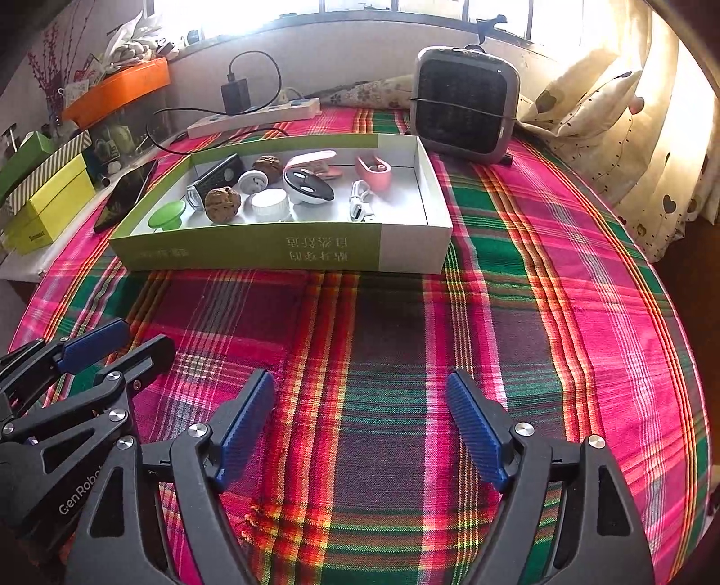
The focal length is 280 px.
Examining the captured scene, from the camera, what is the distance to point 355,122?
36.1 centimetres

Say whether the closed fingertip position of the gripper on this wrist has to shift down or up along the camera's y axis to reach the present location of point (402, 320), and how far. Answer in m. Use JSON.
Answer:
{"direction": "up", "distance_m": 0.027}

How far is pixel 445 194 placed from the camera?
0.724 ft

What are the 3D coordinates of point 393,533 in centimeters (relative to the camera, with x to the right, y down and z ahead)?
(1.4, 9.0, 7.9)

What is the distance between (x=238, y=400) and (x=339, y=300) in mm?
80

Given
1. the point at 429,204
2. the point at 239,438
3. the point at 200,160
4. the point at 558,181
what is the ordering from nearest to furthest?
the point at 239,438, the point at 429,204, the point at 200,160, the point at 558,181

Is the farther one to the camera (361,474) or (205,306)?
(205,306)

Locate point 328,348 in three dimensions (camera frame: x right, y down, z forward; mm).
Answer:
(-15, 22, 133)

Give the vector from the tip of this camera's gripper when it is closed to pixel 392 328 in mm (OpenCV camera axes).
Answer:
(16, -23, 10)

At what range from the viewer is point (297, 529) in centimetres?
8.0

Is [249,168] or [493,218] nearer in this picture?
[493,218]

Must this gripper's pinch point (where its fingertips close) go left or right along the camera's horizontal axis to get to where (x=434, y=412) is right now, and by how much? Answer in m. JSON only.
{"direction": "right", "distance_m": 0.033}

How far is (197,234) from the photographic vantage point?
140 mm

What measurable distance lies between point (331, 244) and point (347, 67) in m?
0.500

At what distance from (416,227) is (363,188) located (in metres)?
0.100

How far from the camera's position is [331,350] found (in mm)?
132

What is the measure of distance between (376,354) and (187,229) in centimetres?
12.9

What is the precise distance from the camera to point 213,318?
14.4 centimetres

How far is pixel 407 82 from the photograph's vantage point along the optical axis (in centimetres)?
36.5

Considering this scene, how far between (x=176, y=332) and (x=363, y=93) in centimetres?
49.5

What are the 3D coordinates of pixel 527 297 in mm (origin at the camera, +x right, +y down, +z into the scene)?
(105, -3, 150)

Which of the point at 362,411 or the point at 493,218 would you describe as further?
the point at 493,218

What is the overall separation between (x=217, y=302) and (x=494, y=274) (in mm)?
172

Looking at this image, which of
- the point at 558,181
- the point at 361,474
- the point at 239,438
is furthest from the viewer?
the point at 558,181

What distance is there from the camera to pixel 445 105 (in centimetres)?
22.9

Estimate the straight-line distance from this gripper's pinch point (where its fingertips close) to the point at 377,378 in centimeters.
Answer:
1.0

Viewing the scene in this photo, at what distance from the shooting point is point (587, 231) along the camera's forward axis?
0.201 m
